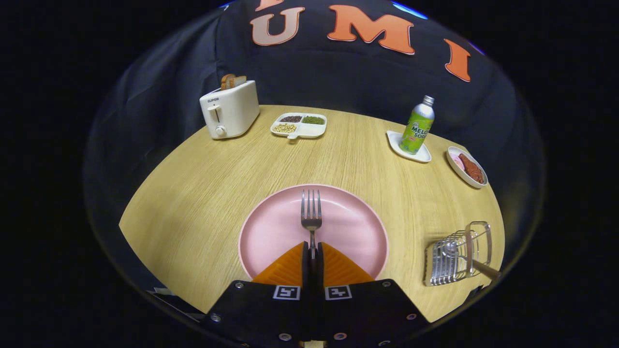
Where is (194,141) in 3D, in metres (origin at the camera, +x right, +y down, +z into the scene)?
(-0.396, -0.151, 0.406)

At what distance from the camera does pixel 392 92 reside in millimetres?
501

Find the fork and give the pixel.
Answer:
(312, 218)

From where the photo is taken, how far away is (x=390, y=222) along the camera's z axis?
0.236 m

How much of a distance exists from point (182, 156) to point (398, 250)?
57.9 centimetres

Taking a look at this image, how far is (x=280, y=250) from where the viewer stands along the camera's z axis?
7.63 inches

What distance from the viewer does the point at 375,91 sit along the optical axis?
53.0cm

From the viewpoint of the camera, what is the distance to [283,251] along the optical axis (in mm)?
193

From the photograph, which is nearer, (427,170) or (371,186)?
(371,186)

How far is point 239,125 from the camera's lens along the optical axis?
1.237ft

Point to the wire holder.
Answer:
(456, 256)

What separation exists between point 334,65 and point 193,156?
65.4 cm

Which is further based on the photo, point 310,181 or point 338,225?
point 310,181

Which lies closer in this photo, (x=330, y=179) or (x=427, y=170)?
(x=330, y=179)

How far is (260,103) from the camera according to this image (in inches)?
29.21

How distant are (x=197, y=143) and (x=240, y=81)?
0.258m

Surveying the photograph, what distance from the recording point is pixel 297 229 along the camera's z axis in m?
0.219

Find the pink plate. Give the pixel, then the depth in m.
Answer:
[271, 232], 0.210 m

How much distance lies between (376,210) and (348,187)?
0.234ft

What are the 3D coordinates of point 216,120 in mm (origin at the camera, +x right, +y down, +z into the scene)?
(-254, -184, 334)
